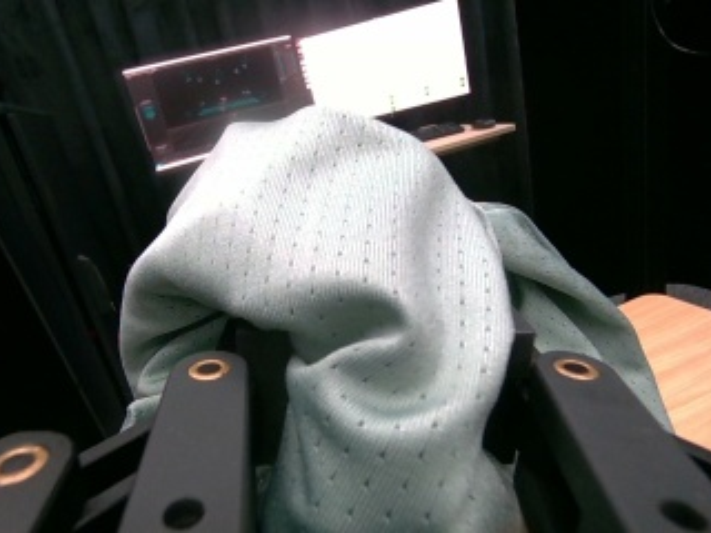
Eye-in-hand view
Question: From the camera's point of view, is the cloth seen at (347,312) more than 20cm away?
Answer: no

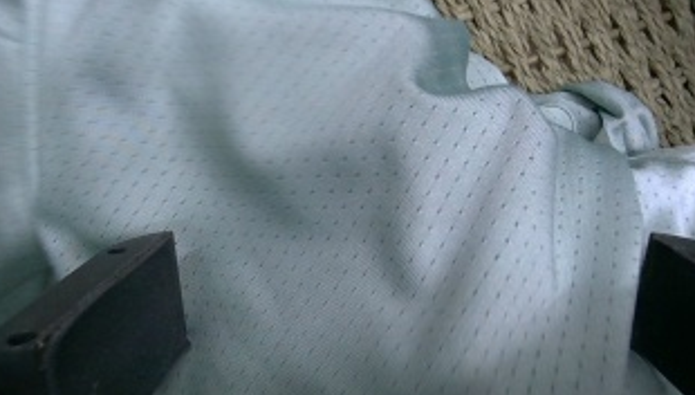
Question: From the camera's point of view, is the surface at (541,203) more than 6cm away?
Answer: yes

